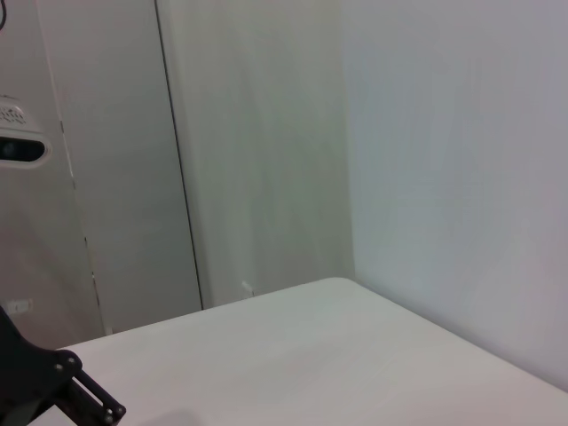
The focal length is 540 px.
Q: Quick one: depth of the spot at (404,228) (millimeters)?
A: It's about 668 mm away.
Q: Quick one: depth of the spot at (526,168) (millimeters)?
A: It's 490 mm away.
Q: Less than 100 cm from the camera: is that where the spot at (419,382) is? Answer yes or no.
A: Yes.
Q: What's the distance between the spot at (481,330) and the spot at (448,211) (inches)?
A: Just about 5.2 in.
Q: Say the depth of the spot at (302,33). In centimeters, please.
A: Depth: 102.1 cm.
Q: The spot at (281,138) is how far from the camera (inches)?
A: 46.8 in from the camera.
